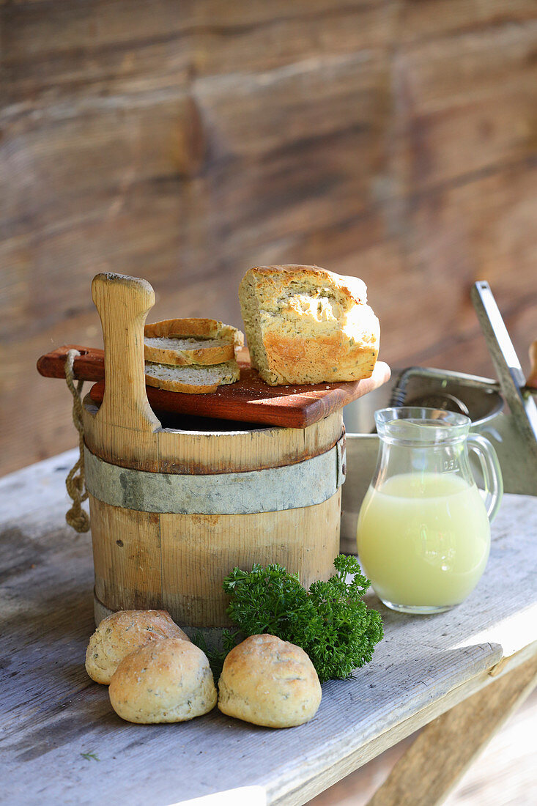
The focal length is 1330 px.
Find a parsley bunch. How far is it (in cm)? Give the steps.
Location: (309, 614)
Opposite edges: (223, 582), (379, 638)
Apparent size = sqrt((379 - 223)**2 + (638 - 582)**2) = 166 px
Real size ~ 14.1 cm
Distance = focal length * real size / apparent size = 1330 * 14.1 / 166 = 113.0 cm
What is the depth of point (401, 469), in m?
1.231
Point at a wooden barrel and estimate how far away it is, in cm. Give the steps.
Location: (195, 488)
Opposite edges: (94, 280), (306, 585)
Apparent size = sqrt((306 - 94)**2 + (585 - 280)**2) = 371 px
Real size ~ 32.1 cm
Distance = focal length * real size / apparent size = 1330 * 32.1 / 371 = 115.1 cm
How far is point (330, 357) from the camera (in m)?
1.194
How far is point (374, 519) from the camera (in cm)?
123.4
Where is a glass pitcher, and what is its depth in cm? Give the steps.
Location: (426, 511)
Opposite edges: (420, 612), (434, 409)
Apparent size = sqrt((434 - 420)**2 + (612 - 409)**2) = 203 px
Real size ~ 18.7 cm
Distance = focal length * real size / apparent size = 1330 * 18.7 / 203 = 122.5 cm
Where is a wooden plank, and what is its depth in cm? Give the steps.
Location: (231, 396)
Opposite edges: (39, 371), (385, 381)
Apparent size = sqrt((385 - 39)**2 + (381 - 371)**2) = 346 px
Real size ~ 30.2 cm
Distance = focal length * real size / apparent size = 1330 * 30.2 / 346 = 116.1 cm
